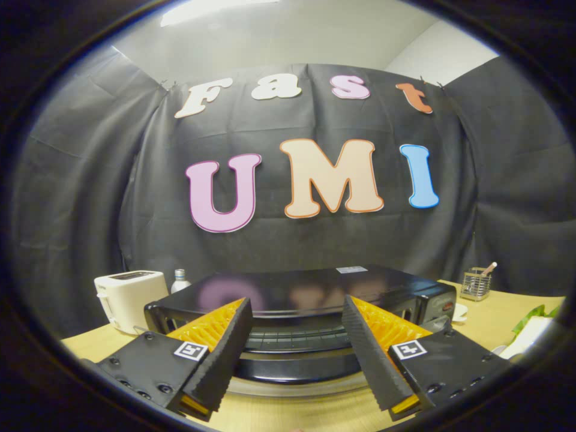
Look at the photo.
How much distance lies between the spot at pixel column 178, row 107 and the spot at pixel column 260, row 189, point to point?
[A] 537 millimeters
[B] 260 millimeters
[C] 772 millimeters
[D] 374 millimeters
C
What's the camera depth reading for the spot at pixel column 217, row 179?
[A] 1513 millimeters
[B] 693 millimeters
B
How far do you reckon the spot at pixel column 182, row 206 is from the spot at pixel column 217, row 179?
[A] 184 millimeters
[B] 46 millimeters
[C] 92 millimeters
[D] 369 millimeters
A
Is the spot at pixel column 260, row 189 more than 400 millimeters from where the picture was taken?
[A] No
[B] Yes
B
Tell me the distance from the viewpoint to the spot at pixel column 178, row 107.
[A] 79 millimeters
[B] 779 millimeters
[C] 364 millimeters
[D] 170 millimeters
B
